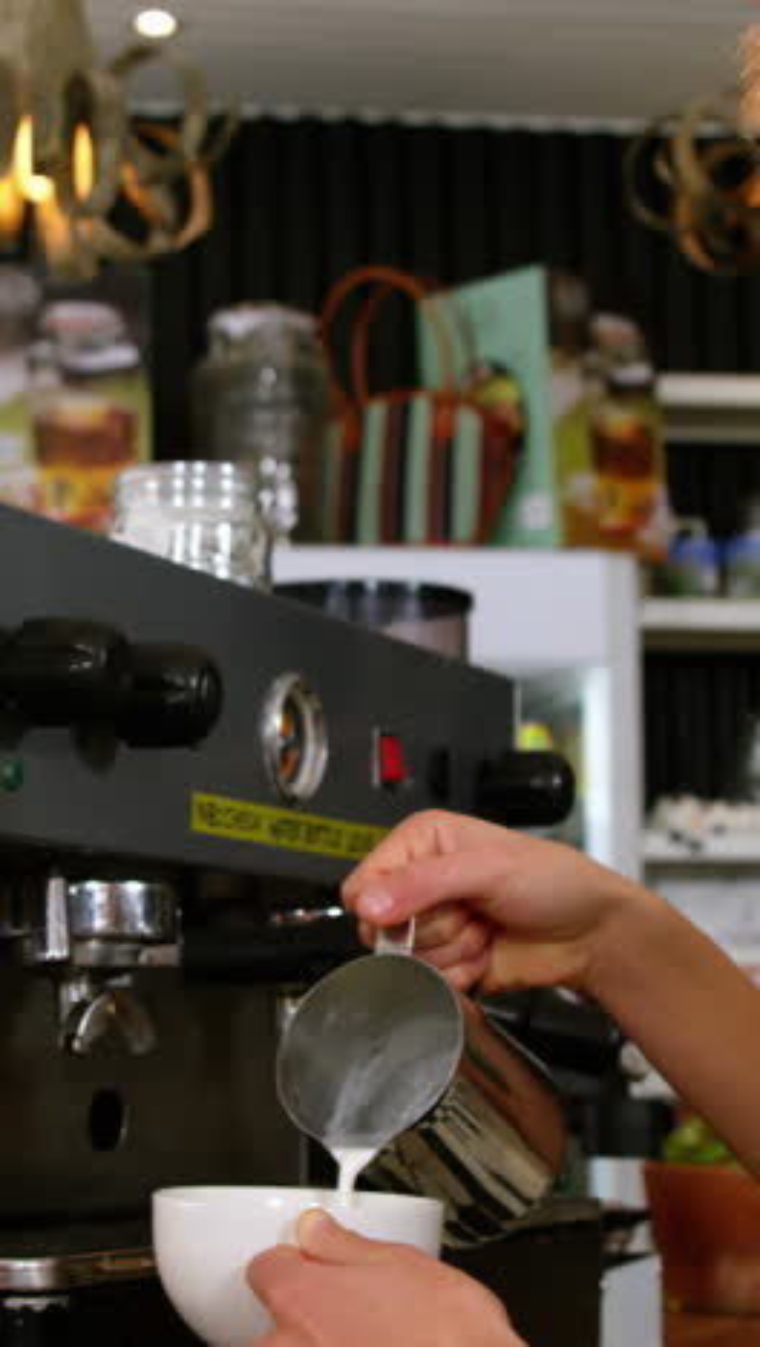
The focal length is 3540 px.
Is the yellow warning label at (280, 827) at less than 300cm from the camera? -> yes
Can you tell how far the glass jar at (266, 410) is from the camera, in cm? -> The depth is 320.1cm.
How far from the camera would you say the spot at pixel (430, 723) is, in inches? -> I'd say 69.1in.
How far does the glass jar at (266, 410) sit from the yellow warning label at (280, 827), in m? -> The distance is about 1.593m.
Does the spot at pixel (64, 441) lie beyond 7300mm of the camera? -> no
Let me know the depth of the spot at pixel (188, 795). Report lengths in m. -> The camera is 1.582m from the spot at pixel (188, 795).
